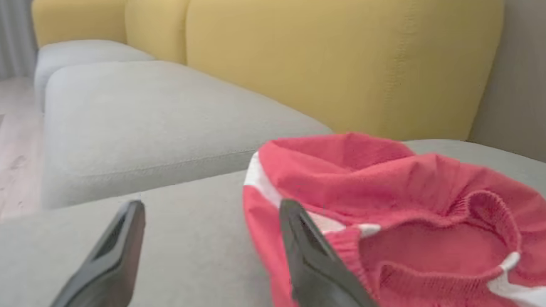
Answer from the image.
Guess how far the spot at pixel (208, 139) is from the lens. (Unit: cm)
That's 60.7cm.

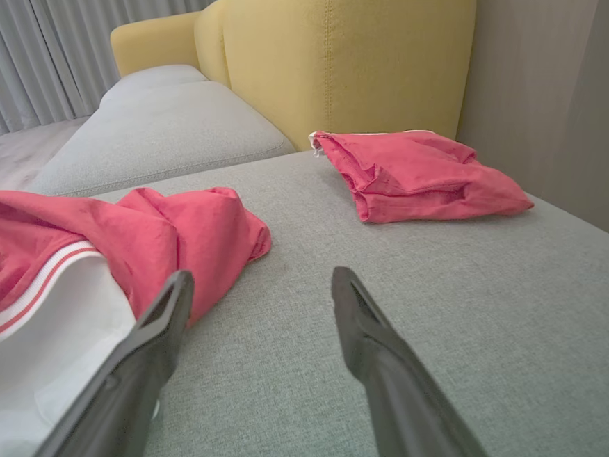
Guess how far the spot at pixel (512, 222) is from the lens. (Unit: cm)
That's 32.9cm.

